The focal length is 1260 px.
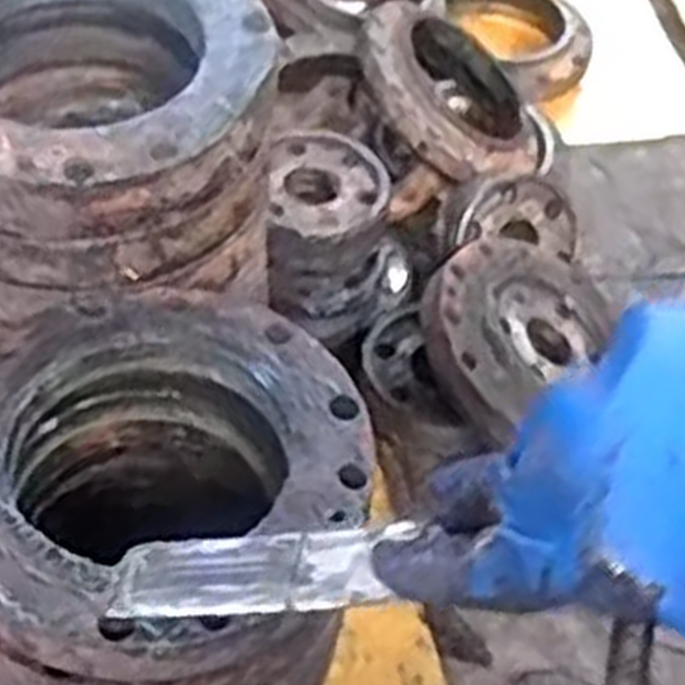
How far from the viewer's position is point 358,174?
102.2 centimetres

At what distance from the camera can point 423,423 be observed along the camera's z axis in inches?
38.87

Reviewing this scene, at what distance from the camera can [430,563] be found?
1.292ft

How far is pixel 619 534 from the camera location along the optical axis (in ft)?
1.144

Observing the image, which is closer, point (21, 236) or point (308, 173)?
point (21, 236)

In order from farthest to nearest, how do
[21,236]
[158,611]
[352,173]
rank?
[352,173] → [21,236] → [158,611]

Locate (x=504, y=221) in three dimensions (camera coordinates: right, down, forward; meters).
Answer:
(0.133, -0.099, 1.060)

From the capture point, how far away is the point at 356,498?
55.5 cm

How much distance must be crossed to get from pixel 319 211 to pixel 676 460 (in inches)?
25.86

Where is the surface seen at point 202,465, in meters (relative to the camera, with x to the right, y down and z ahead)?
(-0.075, 0.066, 0.674)

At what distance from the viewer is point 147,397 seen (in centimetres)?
63.3

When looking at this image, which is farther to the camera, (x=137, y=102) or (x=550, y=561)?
(x=137, y=102)

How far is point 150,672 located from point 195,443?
0.174 m

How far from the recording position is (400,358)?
1.011 metres

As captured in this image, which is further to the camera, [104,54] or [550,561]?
[104,54]

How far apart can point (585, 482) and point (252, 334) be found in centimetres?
28.0

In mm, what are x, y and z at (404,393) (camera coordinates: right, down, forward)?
(49, 40, 999)

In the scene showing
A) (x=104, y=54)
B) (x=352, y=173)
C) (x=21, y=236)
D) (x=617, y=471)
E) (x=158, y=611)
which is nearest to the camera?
(x=617, y=471)

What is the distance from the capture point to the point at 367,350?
3.308 ft

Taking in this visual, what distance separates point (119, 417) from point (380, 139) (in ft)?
2.076

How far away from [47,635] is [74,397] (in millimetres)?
145

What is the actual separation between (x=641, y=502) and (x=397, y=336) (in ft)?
2.206

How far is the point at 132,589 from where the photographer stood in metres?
0.506
